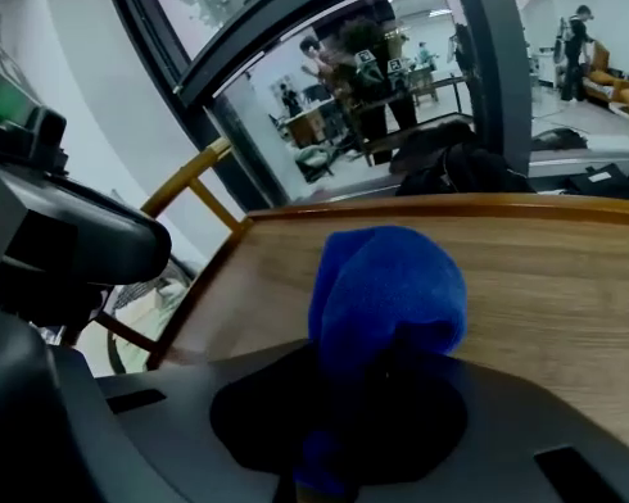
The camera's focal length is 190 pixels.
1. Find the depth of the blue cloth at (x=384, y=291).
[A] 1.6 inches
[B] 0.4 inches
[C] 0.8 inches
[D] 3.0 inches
D
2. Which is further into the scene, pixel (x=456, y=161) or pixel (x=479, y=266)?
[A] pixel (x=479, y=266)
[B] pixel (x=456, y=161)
B
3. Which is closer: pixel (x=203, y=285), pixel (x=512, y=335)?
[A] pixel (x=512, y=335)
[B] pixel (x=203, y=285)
A
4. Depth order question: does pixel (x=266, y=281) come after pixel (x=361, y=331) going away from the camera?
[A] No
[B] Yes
B
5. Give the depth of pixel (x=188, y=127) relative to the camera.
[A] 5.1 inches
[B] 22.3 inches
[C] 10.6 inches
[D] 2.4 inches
B
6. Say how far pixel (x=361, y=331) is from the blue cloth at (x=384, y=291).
0.8 inches.
